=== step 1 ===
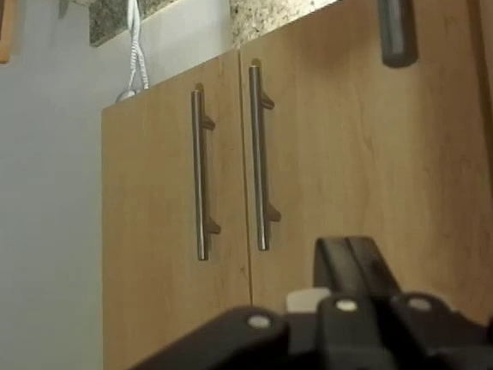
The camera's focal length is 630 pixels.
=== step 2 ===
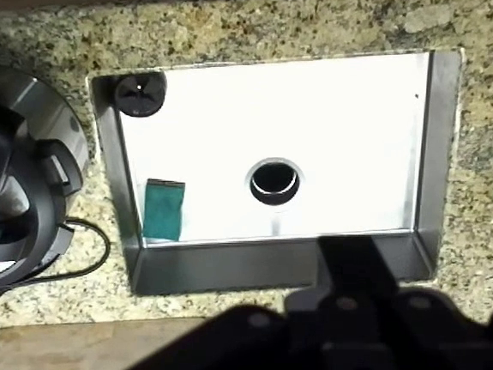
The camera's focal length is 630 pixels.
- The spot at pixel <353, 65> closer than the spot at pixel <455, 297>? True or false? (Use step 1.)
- False.
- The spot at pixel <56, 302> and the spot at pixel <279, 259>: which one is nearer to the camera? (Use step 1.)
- The spot at pixel <279, 259> is closest.
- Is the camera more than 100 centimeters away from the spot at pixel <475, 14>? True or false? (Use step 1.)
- False.
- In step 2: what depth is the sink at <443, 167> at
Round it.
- I'd estimate 99 centimeters.
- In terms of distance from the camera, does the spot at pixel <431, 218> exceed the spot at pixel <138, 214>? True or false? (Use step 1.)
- False.
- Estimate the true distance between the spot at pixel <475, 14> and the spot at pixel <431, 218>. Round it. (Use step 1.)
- Roughly 18 centimeters in a straight line.
